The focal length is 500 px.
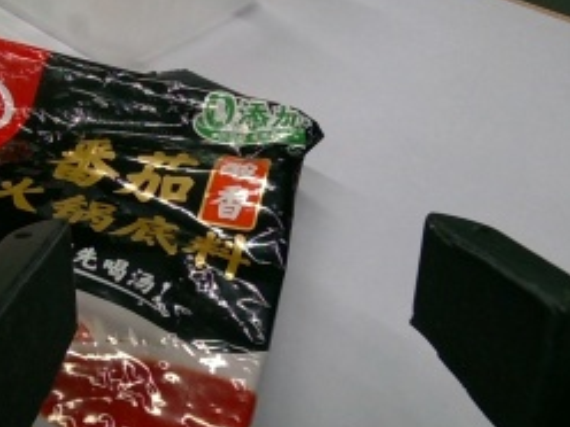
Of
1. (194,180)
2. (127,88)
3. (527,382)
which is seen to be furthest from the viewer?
(127,88)

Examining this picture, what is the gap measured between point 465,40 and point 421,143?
5.03 inches

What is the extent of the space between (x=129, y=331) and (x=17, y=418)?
50 millimetres

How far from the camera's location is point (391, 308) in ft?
0.570

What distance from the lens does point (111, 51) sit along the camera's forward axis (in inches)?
8.89

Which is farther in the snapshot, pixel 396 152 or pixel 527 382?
pixel 396 152

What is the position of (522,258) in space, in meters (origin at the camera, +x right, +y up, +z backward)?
(0.036, -0.007, -0.085)

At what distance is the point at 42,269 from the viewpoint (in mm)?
71

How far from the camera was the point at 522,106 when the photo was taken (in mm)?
291

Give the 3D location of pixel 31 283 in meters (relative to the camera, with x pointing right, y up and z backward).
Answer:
(-0.036, -0.010, -0.067)

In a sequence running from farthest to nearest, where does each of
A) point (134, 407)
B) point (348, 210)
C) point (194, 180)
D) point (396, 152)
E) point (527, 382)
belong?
point (396, 152) > point (348, 210) > point (194, 180) > point (134, 407) > point (527, 382)

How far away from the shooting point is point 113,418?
3.82 inches

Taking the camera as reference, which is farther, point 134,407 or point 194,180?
point 194,180

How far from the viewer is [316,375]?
15.0 centimetres

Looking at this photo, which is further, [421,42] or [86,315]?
[421,42]

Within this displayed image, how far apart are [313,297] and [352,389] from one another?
1.25 inches

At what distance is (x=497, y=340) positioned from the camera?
0.269 feet

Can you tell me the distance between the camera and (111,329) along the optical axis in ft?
0.363

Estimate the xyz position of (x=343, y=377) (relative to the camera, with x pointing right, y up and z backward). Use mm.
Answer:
(16, -48, -152)

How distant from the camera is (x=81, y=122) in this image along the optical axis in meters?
0.166

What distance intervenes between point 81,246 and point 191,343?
0.038 metres

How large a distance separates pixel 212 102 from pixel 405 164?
3.79 inches

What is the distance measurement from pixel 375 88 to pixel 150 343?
0.201 metres
